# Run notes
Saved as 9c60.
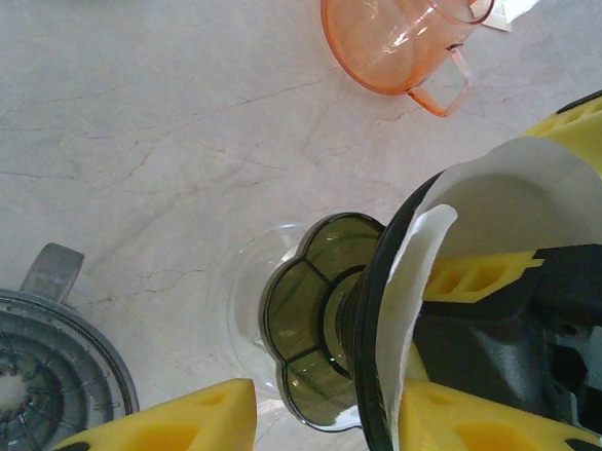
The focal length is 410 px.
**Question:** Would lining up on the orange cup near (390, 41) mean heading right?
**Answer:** Yes.

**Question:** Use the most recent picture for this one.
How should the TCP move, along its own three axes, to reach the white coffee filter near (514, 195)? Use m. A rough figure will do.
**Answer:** Right: 0.06 m; up: 0.03 m; forward: 0.05 m.

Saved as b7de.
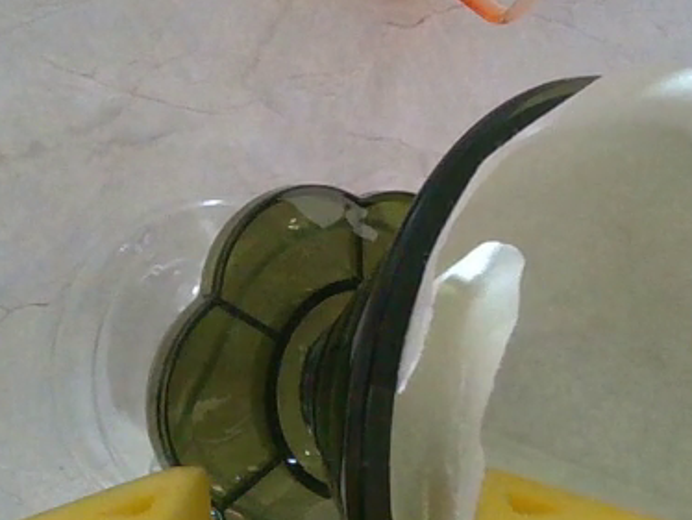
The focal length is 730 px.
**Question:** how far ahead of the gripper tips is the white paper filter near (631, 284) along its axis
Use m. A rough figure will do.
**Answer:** 0.04 m.

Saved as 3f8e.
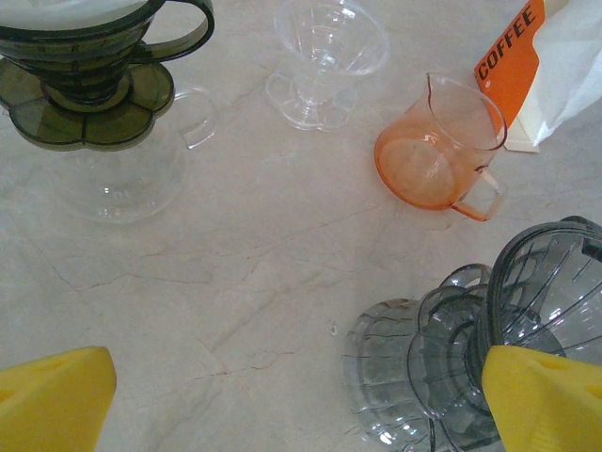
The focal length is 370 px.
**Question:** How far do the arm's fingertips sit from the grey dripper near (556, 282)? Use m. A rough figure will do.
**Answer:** 0.15 m.

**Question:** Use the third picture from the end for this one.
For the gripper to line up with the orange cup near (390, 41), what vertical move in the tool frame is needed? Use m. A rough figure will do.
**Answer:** Up: 0.08 m.

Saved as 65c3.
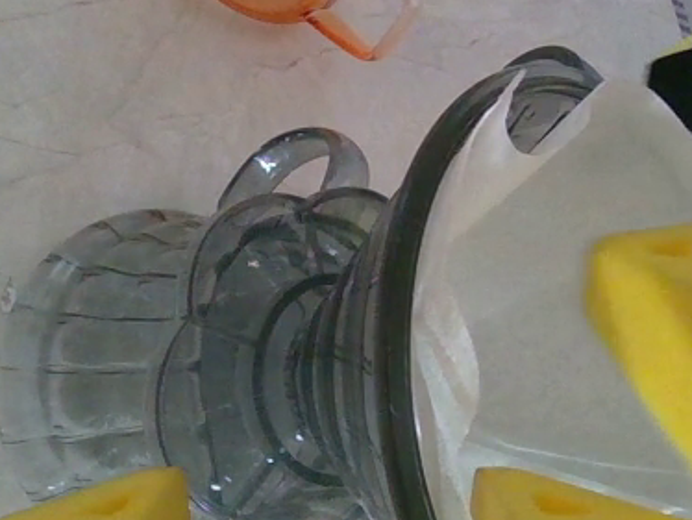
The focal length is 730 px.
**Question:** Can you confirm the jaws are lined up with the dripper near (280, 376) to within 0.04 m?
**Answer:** Yes.

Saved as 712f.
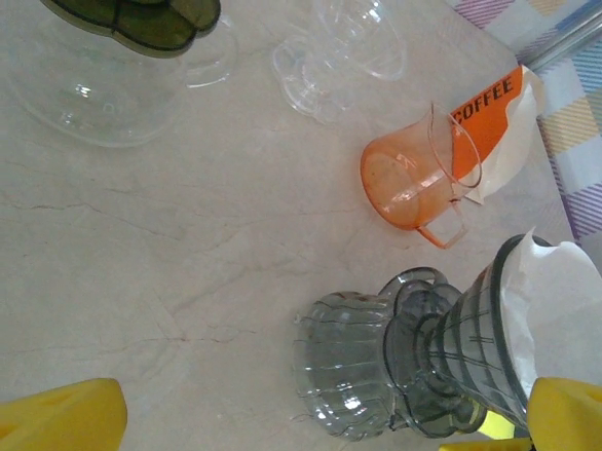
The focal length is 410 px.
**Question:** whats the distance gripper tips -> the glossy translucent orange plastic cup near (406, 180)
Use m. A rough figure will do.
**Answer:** 0.33 m.

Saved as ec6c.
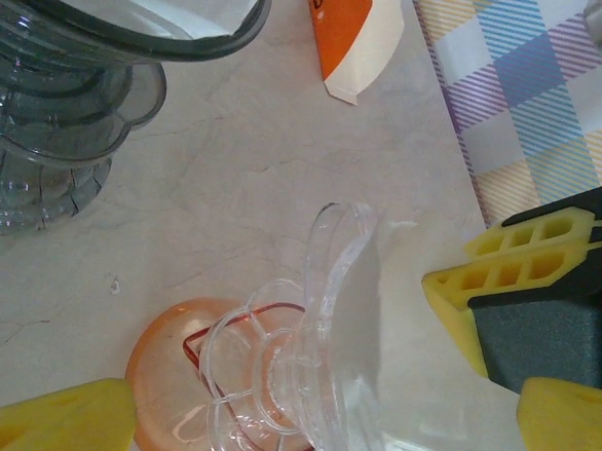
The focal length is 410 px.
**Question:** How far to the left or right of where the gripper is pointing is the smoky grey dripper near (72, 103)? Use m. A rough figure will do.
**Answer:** Left: 0.09 m.

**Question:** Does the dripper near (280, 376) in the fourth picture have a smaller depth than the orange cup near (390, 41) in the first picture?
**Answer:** Yes.

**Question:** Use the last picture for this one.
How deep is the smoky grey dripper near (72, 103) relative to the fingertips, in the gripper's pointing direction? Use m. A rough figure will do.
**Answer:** 0.08 m.

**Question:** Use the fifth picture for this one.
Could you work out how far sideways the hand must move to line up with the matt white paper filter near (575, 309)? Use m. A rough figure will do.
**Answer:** Right: 0.12 m.

